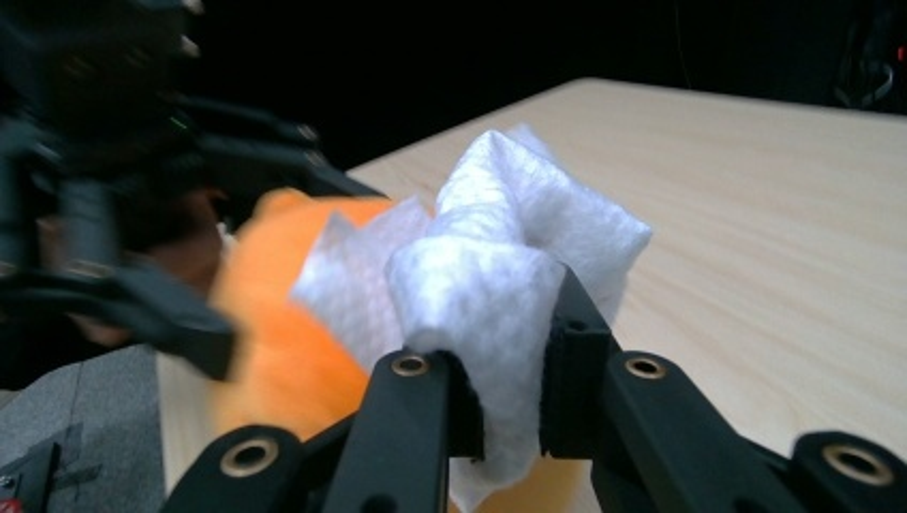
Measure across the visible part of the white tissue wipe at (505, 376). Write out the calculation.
Physical size ≈ 4.3 cm
Endpoints: (464, 237), (532, 465)
Size in the image = √((532 − 464)² + (465 − 237)²) = 238 px
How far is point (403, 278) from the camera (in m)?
0.080
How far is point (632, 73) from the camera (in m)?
1.241
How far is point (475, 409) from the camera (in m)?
0.078
